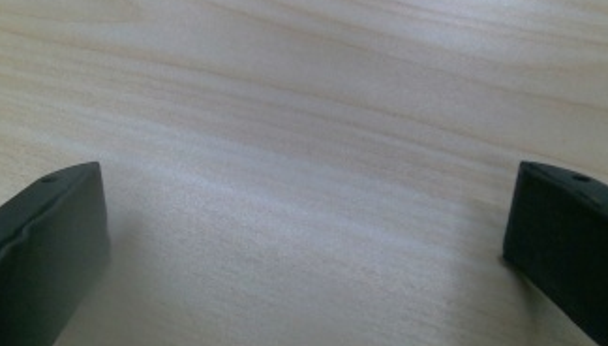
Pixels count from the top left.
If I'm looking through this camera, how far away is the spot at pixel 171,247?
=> Estimated at 0.106 m.
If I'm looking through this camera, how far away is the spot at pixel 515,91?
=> Estimated at 0.128 m.
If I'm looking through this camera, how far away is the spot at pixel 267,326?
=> Estimated at 0.102 m.
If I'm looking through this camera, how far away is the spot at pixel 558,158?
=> Estimated at 0.121 m.
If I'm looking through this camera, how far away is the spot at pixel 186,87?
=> Estimated at 0.122 m.
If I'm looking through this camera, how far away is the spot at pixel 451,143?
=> Estimated at 0.121 m.
